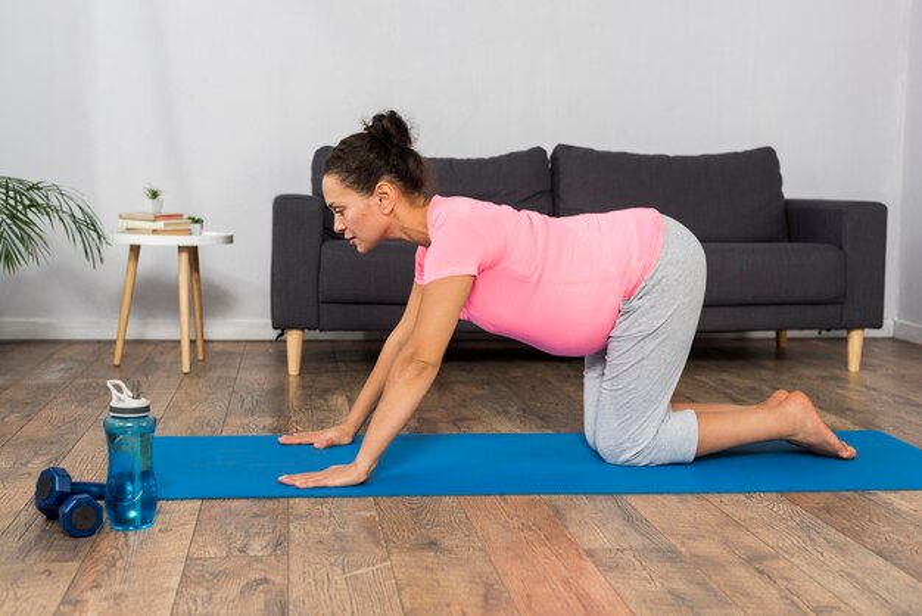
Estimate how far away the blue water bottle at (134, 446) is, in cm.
200.6
